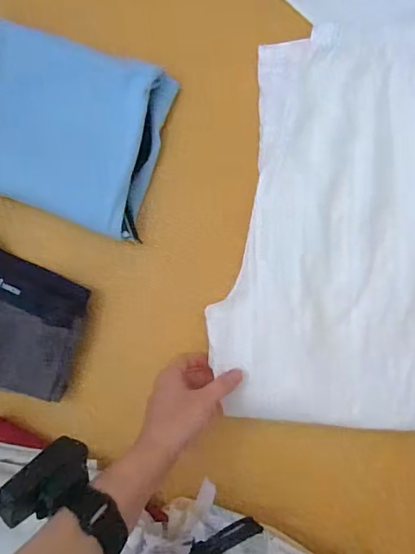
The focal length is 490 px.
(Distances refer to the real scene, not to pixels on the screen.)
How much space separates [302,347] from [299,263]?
0.280ft

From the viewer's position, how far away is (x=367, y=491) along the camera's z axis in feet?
1.722

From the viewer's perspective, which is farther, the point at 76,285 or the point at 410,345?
the point at 76,285

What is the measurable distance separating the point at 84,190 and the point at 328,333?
11.77 inches

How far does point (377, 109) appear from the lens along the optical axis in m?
0.488

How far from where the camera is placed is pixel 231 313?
499 mm

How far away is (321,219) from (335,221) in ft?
0.048

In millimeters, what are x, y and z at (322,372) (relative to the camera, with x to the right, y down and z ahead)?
(116, 96, 486)

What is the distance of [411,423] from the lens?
47.0cm

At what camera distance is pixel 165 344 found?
575 millimetres

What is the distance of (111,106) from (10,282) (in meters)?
0.223

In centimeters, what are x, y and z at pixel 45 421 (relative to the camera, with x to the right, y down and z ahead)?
(-18.4, 16.4, 55.0)

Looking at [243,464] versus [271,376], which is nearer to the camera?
[271,376]

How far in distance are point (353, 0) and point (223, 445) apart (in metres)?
0.497

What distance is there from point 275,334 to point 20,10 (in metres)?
0.432

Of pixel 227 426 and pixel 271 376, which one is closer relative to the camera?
pixel 271 376

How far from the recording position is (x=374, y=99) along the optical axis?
489 millimetres

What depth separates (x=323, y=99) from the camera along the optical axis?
1.616 ft

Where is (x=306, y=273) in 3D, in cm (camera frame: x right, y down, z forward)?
(10.1, -0.3, 49.8)

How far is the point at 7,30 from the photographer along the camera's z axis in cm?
52.1

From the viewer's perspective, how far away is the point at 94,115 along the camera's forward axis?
52.8cm
